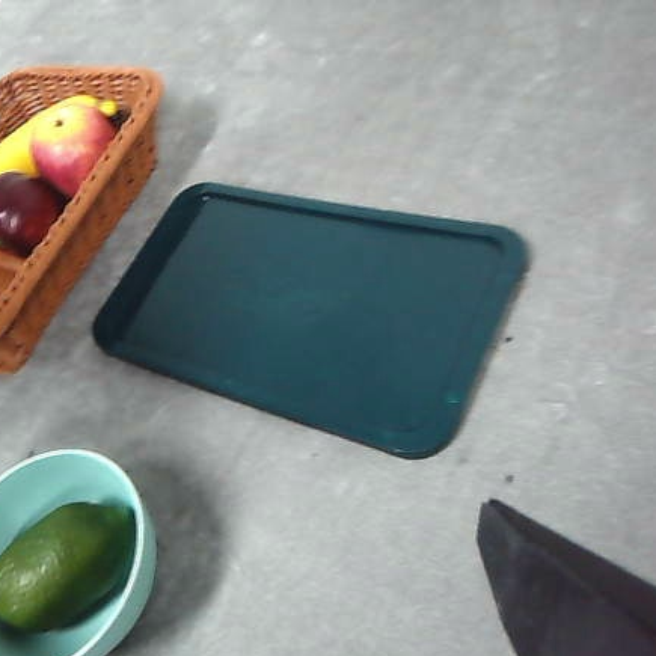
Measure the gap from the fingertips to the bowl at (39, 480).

~11.5 in

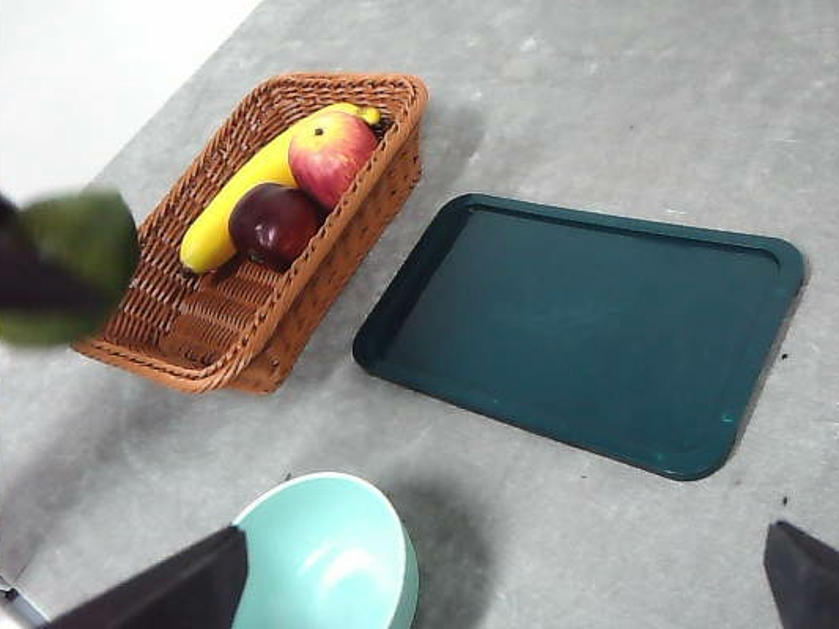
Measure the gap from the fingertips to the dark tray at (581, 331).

~13.0 in

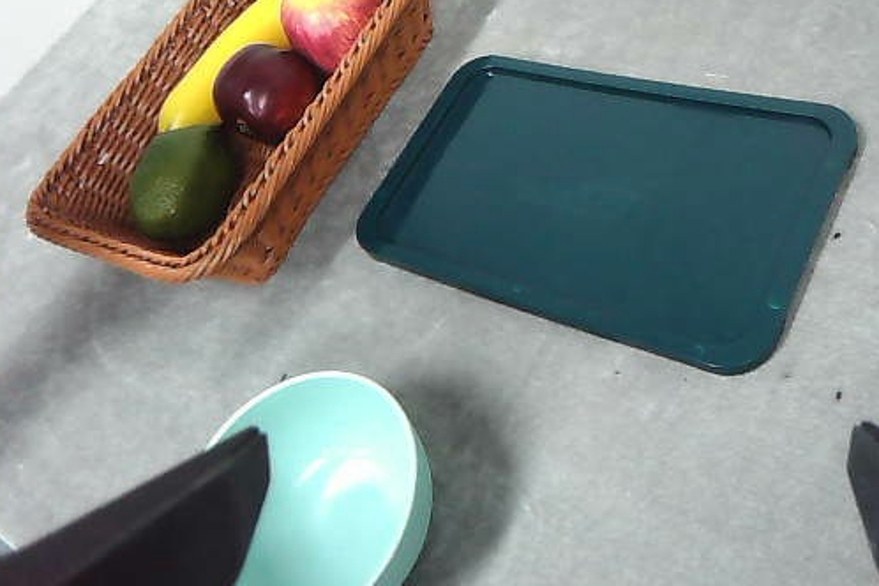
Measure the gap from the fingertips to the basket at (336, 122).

~16.9 in

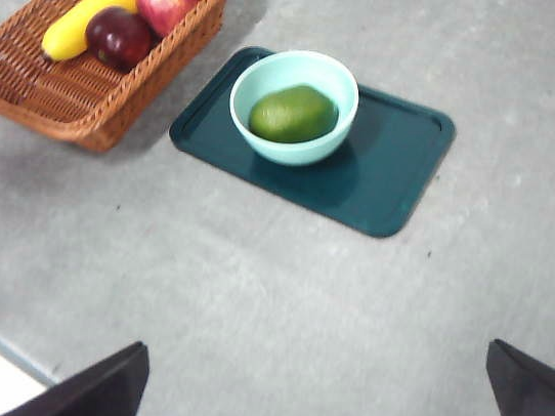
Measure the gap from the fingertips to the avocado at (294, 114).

~13.3 in

